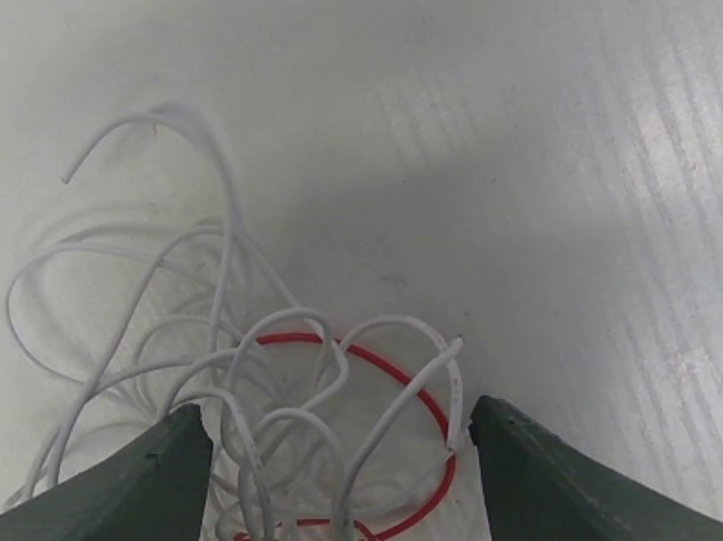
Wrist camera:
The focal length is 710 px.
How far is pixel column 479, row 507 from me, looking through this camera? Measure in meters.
Roughly 0.155 m.

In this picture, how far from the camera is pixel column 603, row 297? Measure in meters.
Roughly 0.142 m.

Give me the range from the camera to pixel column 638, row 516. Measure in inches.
Roughly 3.3 in.

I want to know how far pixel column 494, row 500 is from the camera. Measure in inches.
Roughly 5.2 in.

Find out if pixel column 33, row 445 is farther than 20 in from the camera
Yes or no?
No.

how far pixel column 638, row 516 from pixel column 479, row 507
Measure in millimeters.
Roughly 75 mm.

